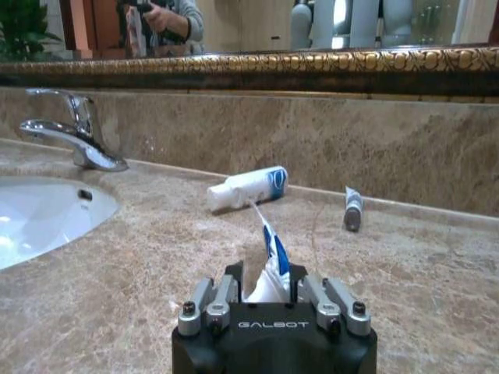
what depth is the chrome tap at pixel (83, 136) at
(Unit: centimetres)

53.2

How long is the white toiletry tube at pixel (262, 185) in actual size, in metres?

0.134

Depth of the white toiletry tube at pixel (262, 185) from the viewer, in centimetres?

39.7

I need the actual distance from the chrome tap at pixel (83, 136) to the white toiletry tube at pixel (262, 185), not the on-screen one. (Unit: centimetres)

40.1

